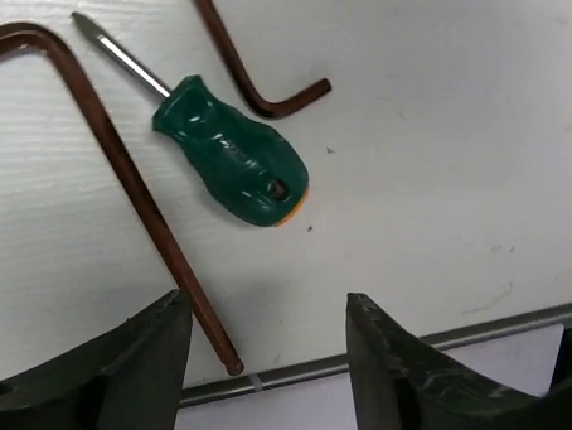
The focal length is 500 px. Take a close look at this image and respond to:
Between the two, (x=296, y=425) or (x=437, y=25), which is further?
(x=296, y=425)

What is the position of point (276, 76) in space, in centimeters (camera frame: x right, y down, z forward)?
(-0.4, -5.4, 19.9)

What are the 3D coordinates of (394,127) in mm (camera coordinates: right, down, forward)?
(49, -39, 224)

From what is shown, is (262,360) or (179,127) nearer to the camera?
(179,127)

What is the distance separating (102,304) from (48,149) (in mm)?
63

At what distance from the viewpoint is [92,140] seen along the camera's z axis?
180 mm

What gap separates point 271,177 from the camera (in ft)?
0.57

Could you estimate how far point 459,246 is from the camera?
253mm

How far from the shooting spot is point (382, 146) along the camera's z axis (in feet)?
0.73

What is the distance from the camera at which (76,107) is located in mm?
176

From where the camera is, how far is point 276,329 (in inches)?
8.93

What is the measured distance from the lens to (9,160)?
172mm

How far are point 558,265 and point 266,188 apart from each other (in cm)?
20.1

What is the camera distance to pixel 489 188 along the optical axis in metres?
0.25

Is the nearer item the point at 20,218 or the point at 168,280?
the point at 20,218

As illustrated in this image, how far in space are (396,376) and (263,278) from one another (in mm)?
139

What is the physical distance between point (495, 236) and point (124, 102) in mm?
194

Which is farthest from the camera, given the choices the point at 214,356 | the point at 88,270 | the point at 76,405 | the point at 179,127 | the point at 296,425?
the point at 296,425

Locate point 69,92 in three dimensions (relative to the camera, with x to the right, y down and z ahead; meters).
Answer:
(-0.075, -0.042, 0.172)

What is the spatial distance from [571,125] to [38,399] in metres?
0.28

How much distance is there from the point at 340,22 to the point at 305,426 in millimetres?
188

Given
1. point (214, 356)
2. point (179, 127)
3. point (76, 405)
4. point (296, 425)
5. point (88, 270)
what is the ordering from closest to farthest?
point (76, 405) → point (179, 127) → point (88, 270) → point (214, 356) → point (296, 425)

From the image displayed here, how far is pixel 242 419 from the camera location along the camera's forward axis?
8.99 inches
